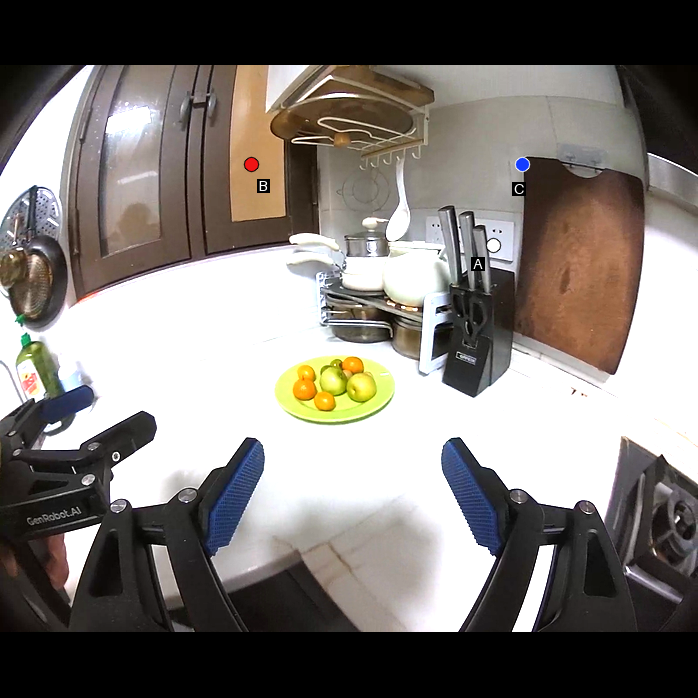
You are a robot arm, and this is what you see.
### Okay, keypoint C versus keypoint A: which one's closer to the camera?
keypoint C

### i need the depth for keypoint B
573 millimetres

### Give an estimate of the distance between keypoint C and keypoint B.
699 millimetres

